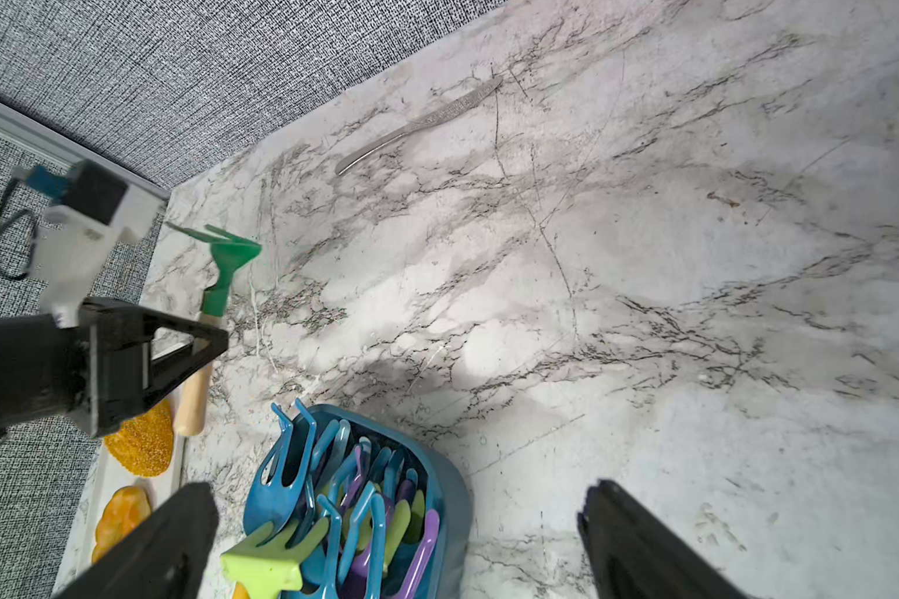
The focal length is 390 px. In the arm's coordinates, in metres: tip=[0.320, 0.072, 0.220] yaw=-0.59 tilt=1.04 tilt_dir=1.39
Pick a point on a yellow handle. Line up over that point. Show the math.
Yellow handle: pixel (193, 394)
Spot straight below the gripper: (581, 498)
Gap right in the image ≈ -0.238 m
Gap up in the image ≈ 0.062 m
Image right, in the arm's axes = (cos(yaw), sin(yaw)) = (cos(-0.59), sin(-0.59)) = (0.831, -0.556)
Image up, in the arm's axes = (-sin(yaw), cos(yaw)) = (0.556, 0.831)
Move = gap right · image right + gap up · image up = -0.238 · (0.831, -0.556) + 0.062 · (0.556, 0.831) = (-0.163, 0.184) m
New position = tip + move = (0.320, 0.072) + (-0.163, 0.184) = (0.157, 0.256) m
Length of the move = √((-0.163)² + 0.184²) = 0.246 m
Already lined up (within 0.02 m)? 0.246 ≥ 0.02, so no
